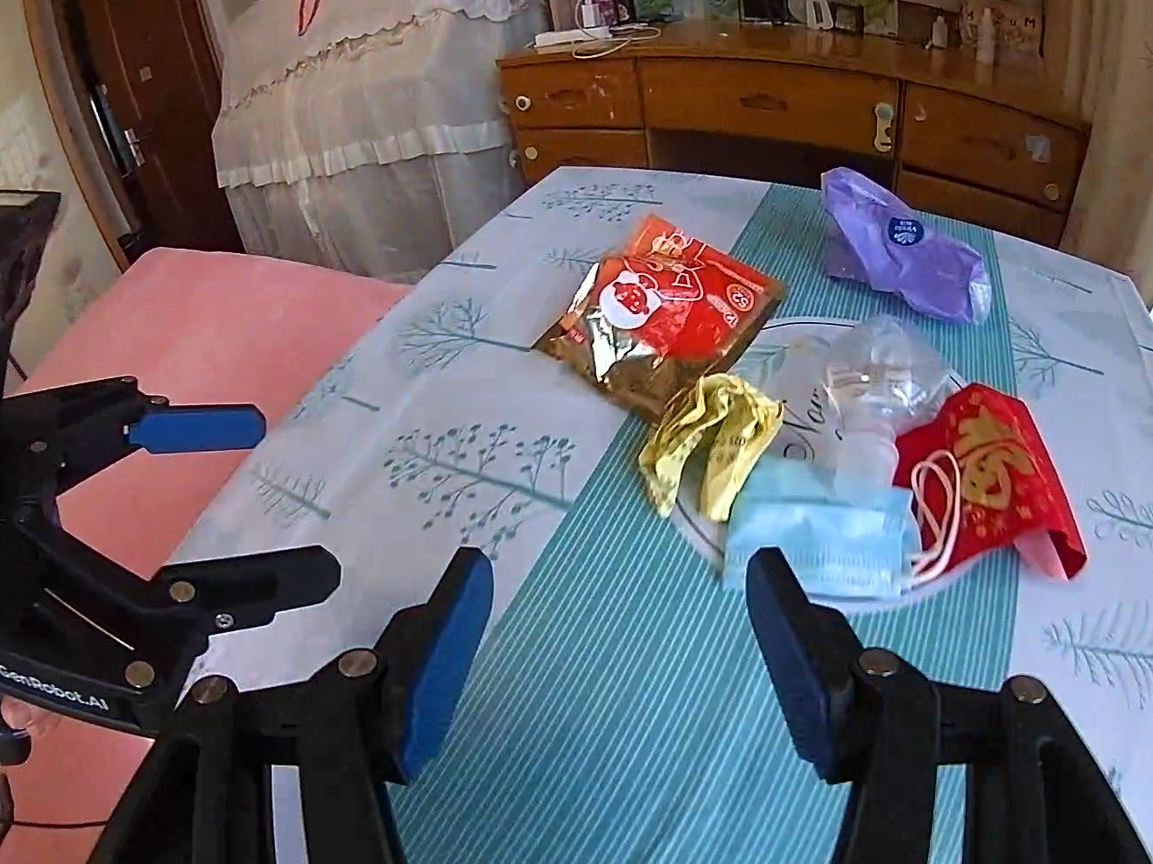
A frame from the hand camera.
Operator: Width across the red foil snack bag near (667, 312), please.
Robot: 0.107 metres
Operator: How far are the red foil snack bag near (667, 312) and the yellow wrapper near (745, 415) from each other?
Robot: 0.115 metres
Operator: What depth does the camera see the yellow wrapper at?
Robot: 0.249 metres
